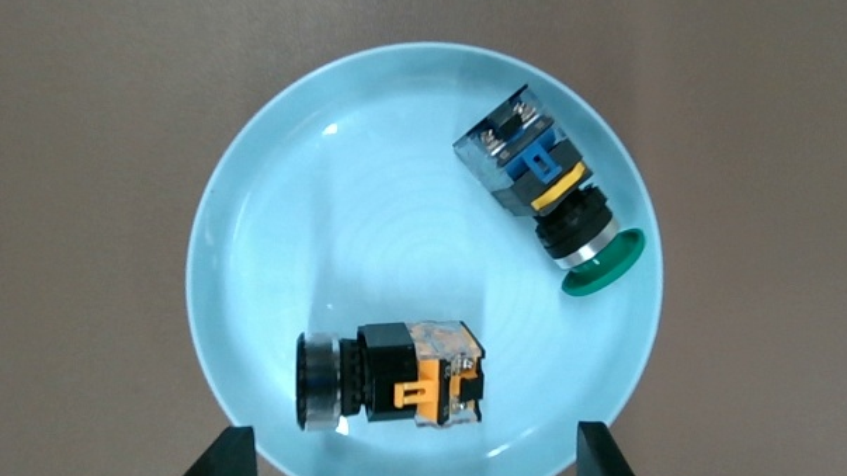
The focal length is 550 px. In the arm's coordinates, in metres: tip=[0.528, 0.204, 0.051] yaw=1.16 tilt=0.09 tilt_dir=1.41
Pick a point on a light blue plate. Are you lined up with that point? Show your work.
Light blue plate: pixel (344, 218)
Spot straight below the gripper: (417, 400)
Offset right in the image ≈ -0.027 m
Offset up in the image ≈ 0.064 m
Image right, in the arm's axes = (cos(yaw), sin(yaw)) = (cos(1.16), sin(1.16)) = (0.399, 0.917)
Image up, in the arm's axes = (-sin(yaw), cos(yaw)) = (-0.917, 0.399)
Move = offset right · image right + offset up · image up = -0.027 · (0.399, 0.917) + 0.064 · (-0.917, 0.399) = (-0.069, 0.001) m
New position = tip + move = (0.528, 0.204) + (-0.069, 0.001) = (0.459, 0.205) m
Distance to move = √((-0.069)² + 0.001²) = 0.069 m
Lined up (within 0.02 m)? 0.069 ≥ 0.02, so no
